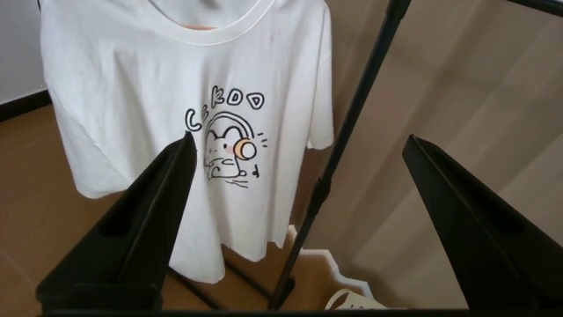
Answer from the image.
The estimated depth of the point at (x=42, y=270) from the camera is 99 centimeters.
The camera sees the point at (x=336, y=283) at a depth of 124 centimeters.
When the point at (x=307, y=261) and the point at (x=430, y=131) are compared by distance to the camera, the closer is the point at (x=430, y=131).
